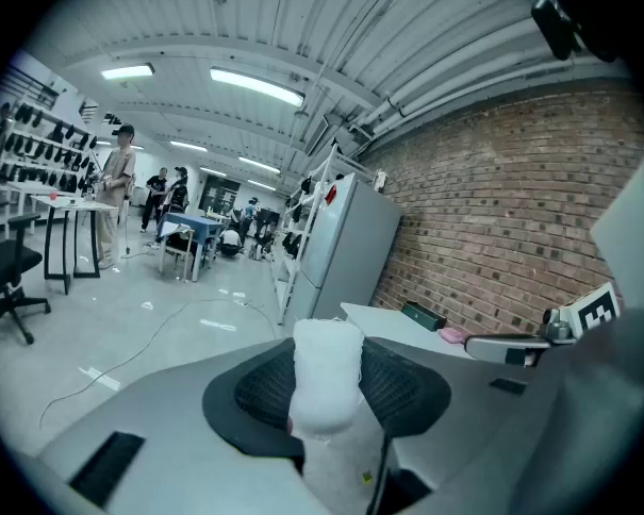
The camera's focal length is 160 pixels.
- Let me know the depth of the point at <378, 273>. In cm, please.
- 133.7 centimetres.
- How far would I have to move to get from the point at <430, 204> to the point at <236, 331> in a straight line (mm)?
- 2033 millimetres.
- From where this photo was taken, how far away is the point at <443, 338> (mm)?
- 675 millimetres.
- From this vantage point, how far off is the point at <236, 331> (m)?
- 1.338 metres.
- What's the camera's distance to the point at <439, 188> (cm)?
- 105.9 centimetres.
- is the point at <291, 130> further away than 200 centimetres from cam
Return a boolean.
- True
